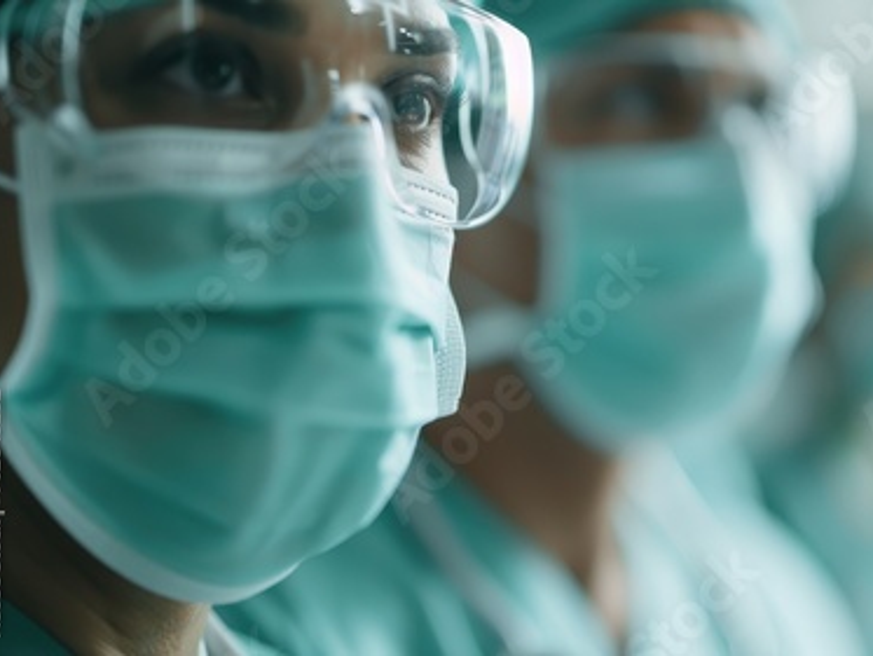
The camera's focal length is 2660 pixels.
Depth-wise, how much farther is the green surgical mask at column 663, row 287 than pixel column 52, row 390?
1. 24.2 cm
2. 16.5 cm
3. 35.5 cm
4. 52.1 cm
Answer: 3
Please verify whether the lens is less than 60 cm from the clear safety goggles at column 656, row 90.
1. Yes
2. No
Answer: 2
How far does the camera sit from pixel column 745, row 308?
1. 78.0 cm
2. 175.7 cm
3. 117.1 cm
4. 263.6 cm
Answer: 3
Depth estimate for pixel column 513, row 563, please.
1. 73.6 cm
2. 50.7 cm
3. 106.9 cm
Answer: 3
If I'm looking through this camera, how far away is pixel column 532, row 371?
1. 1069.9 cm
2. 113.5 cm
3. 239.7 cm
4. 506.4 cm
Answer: 2
